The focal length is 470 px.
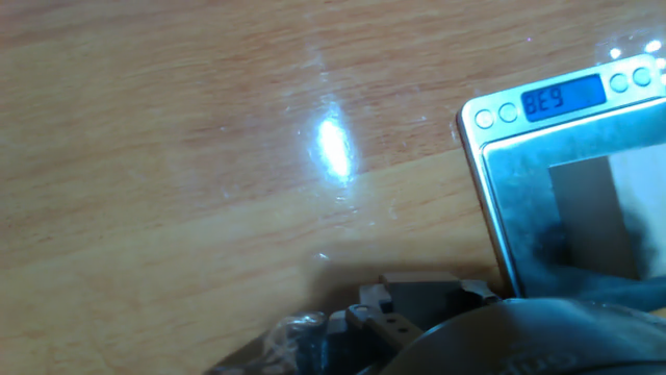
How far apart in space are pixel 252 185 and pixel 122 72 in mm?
91

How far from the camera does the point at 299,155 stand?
0.249 metres

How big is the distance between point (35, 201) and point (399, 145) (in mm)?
191

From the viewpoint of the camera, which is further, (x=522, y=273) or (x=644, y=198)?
(x=522, y=273)

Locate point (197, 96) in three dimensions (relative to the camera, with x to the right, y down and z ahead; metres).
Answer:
(-0.075, -0.050, 0.249)

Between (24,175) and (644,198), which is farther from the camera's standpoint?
(24,175)

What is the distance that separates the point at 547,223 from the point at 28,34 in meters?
0.286

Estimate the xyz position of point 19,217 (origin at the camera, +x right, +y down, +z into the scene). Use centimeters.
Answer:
(-16.5, 1.4, 24.3)

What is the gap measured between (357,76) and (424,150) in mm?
53

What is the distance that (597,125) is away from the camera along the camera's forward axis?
0.238m

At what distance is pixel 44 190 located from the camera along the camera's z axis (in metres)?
0.245

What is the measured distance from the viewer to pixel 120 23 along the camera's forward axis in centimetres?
25.1

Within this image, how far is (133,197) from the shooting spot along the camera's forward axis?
0.805 feet

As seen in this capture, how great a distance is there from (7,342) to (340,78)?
21.8 centimetres

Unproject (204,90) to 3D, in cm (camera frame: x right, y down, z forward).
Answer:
(-7.2, -5.3, 25.0)

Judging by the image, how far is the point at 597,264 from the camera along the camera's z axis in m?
0.208

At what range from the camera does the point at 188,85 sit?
0.819 feet

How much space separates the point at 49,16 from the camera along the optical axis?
250mm

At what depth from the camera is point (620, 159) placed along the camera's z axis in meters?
0.183

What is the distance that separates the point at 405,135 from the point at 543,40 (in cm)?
9.1

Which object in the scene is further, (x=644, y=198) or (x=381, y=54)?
(x=381, y=54)
